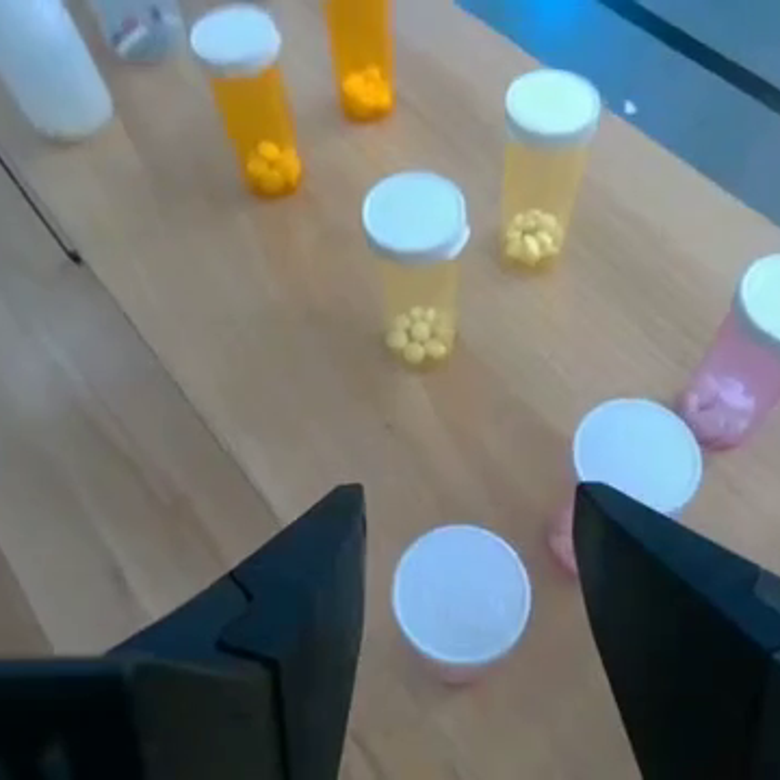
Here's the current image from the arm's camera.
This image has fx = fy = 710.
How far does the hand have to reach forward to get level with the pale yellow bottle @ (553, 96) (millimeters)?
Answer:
116
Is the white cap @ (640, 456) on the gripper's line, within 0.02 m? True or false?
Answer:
false
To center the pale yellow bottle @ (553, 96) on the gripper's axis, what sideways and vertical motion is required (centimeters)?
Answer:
right: 2.8 and up: 6.4
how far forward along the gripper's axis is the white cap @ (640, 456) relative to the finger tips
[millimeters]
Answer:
35
